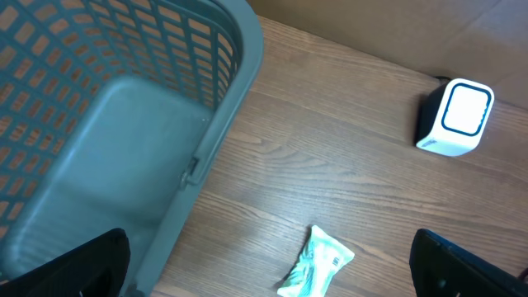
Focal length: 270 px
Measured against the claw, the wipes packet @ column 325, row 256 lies right.
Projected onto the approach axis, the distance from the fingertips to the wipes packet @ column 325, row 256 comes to 0.25 m.
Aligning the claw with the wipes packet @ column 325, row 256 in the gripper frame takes 0.10 m right and 0.28 m down.
